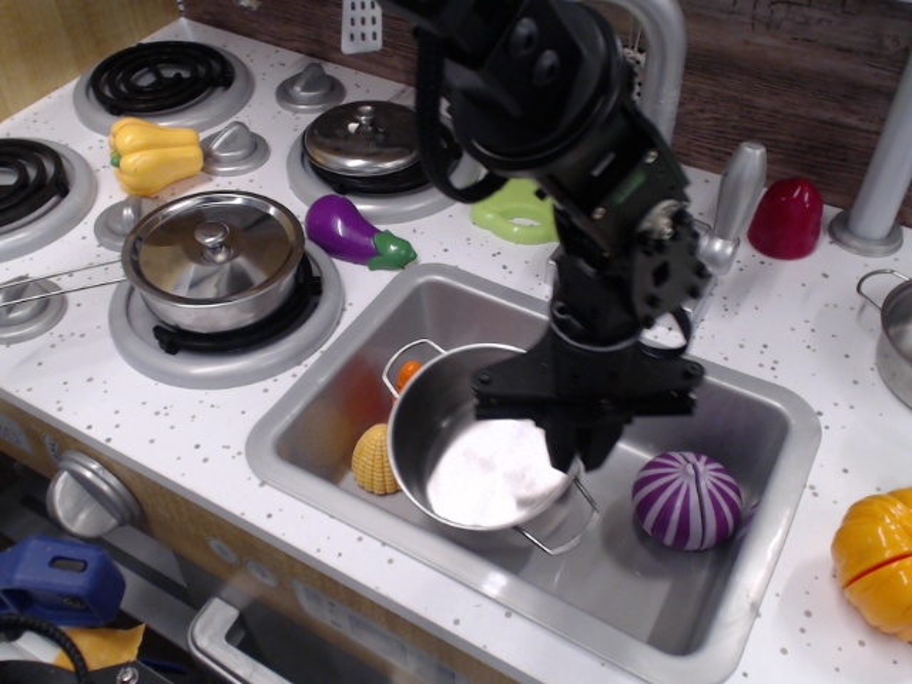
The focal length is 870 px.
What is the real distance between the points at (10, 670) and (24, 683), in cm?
0.7
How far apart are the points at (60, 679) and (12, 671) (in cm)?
1.5
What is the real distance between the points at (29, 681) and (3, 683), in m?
0.008
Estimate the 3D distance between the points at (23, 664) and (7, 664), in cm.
0.5
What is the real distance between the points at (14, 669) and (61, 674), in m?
0.015
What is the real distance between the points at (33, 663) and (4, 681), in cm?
0.9
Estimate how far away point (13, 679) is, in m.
0.262
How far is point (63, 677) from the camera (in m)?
0.263
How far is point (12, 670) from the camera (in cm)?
26.4
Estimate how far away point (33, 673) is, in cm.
26.3
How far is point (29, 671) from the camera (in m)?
0.263
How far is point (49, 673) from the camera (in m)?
0.263
